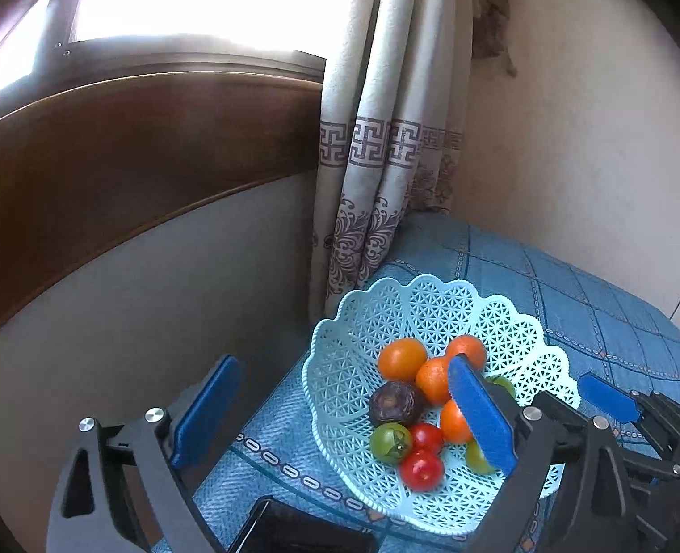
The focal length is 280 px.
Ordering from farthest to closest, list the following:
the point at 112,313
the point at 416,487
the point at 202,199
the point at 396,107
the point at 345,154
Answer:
the point at 345,154
the point at 396,107
the point at 202,199
the point at 112,313
the point at 416,487

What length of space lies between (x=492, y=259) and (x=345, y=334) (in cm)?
31.7

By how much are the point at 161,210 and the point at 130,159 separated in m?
0.050

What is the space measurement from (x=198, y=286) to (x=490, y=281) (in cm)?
36.2

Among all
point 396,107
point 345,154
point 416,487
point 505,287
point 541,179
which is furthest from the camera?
point 541,179

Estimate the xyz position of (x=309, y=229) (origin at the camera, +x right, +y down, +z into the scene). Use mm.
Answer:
(-40, -62, 357)

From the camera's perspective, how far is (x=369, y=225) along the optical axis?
0.305m

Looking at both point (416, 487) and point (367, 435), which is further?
point (367, 435)

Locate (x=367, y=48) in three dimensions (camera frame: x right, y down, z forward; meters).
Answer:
(0.026, -0.229, 0.205)

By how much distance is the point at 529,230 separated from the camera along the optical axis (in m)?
0.964

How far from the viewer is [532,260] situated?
1.401 feet

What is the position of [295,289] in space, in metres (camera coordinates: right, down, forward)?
(-0.060, 0.018, 0.373)

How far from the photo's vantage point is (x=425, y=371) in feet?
0.613

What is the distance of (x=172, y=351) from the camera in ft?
0.708

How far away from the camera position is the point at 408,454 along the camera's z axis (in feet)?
0.455

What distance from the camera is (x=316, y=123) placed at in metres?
0.296

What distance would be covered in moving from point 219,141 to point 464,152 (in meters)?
1.060

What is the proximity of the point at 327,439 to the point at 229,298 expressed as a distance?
0.188 meters

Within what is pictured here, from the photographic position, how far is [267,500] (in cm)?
12.3

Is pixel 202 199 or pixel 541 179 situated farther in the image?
pixel 541 179

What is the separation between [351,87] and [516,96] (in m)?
1.009

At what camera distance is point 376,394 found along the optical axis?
18.6 cm

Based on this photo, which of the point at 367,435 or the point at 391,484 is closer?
the point at 391,484
